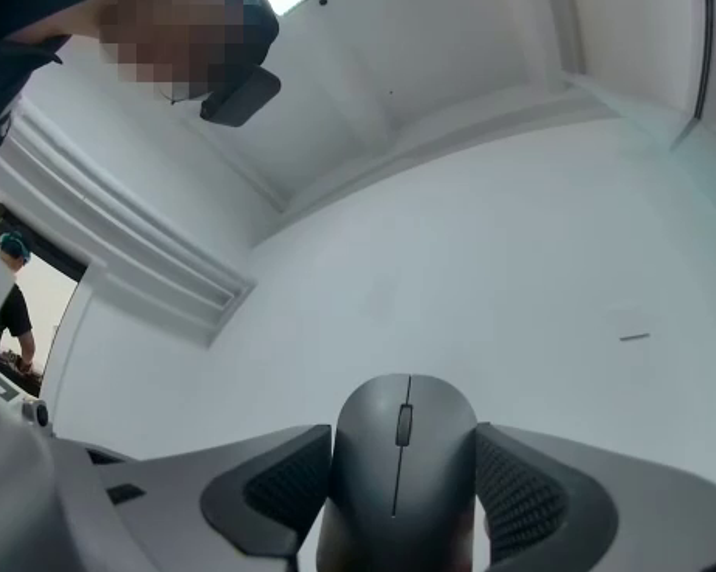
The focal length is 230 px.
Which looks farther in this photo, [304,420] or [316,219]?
[316,219]

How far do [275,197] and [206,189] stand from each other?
67.2 centimetres

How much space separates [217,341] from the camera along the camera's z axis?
160.4 cm

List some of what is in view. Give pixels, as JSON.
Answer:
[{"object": "dark grey mouse", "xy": [399, 516]}]

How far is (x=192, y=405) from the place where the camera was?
1.460 metres

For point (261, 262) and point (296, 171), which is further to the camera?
point (296, 171)

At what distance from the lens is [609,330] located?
14.57 inches

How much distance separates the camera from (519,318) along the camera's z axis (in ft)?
1.756

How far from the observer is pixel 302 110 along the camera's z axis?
1.753m

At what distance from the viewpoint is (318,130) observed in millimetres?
1891

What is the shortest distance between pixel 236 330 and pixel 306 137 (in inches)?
66.32

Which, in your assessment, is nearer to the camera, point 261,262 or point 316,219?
point 316,219

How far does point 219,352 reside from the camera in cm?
151.1

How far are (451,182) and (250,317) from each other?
136.4 cm

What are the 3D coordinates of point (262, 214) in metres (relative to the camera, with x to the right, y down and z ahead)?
(-0.930, -0.696, 2.240)

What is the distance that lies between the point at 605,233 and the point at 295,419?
1.266 metres

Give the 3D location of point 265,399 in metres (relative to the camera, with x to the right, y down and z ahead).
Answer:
(-0.438, 0.505, 0.988)

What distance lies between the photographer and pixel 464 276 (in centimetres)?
70.8
